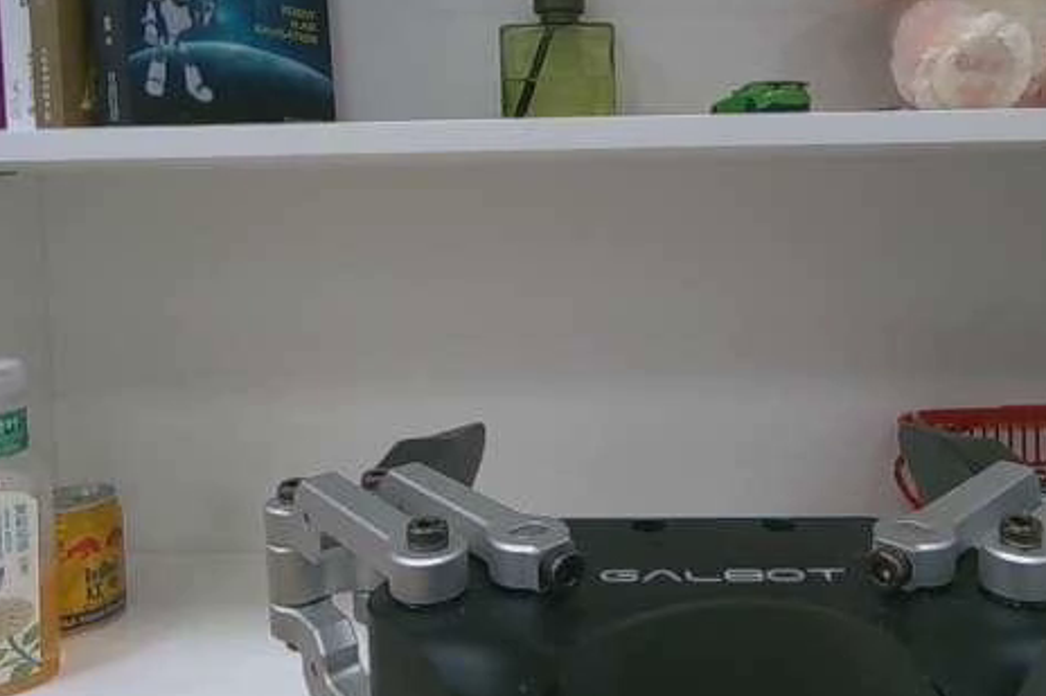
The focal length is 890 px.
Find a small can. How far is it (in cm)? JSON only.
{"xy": [84, 557], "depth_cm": 61.0}
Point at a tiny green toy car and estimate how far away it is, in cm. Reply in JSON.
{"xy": [763, 100], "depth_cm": 52.6}
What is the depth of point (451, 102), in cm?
72.7
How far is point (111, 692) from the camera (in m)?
0.540
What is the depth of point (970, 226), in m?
0.728
